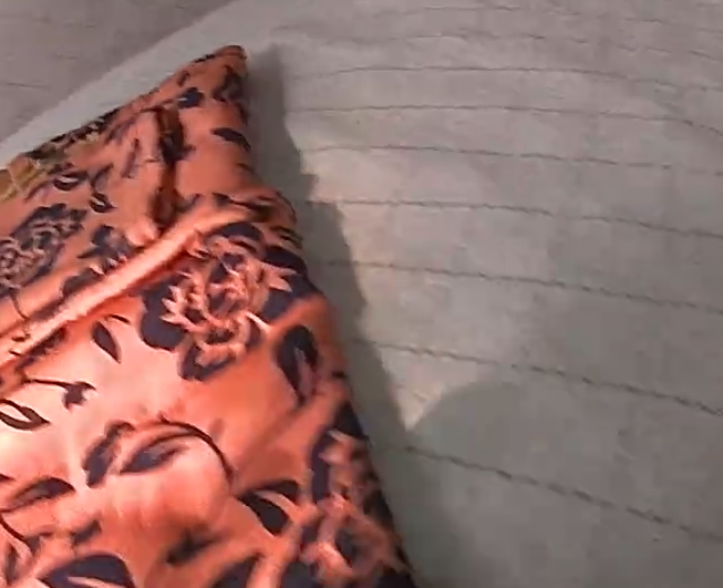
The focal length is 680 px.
How far does the surface at column 60, row 22 lie from the point of view of this shot?
[A] 118 cm
[B] 56 cm
B
Can you tell if the surface at column 588, row 465 is more than 40 cm away from the camera?
[A] Yes
[B] No
B
What's the depth of the surface at column 274, row 47 in this frame?
[A] 188 cm
[B] 115 cm
[C] 70 cm
[D] 42 cm
D
What's the extra depth of the surface at column 392, row 81 beyond the surface at column 45, row 431?
[A] 17 cm
[B] 7 cm
[C] 4 cm
[D] 11 cm
D
How far off is the surface at column 157, row 416 from whoever took this picture?
[A] 11 cm
[B] 42 cm
[C] 21 cm
[D] 83 cm
C
Say whether the surface at column 529, row 2 is located less than 90 cm from the camera that shot this.
[A] Yes
[B] No
A
What's the length of the vector from the surface at column 588, row 465 to the surface at column 529, row 2?
[A] 29 cm
[B] 16 cm
A
